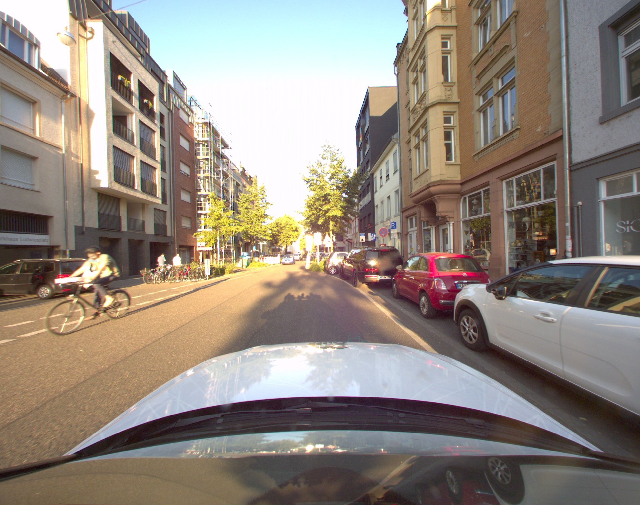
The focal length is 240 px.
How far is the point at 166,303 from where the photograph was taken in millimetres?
7908

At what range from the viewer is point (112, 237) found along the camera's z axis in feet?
51.9

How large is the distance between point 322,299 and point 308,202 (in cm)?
1489

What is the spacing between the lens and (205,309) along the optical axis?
21.9ft

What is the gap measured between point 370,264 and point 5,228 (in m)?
15.9

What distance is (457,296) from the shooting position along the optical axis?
4076mm

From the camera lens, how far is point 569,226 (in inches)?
247

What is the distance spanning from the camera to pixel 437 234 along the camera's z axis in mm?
12887

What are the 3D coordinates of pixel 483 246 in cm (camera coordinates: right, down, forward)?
(703, -20, 1059)

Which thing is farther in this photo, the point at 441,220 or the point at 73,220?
the point at 73,220

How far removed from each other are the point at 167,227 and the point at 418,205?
2126 cm

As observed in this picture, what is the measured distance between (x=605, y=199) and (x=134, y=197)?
23067 mm

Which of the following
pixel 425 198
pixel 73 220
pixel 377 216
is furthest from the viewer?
pixel 377 216

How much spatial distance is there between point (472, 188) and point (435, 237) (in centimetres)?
339

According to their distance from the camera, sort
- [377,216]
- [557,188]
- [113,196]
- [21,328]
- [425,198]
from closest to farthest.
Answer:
[21,328] < [557,188] < [425,198] < [113,196] < [377,216]

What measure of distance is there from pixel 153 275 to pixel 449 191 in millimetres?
16454

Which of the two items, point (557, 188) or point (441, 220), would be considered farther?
point (441, 220)

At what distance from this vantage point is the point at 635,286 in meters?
2.11

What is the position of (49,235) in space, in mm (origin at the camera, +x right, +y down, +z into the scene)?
(-14118, -779, 12287)

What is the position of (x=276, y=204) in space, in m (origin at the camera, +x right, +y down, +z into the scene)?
(-6.50, -6.23, 32.51)

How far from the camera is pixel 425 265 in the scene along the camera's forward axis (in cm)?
585

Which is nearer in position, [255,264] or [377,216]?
[377,216]

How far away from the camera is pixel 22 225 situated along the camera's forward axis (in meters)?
12.6
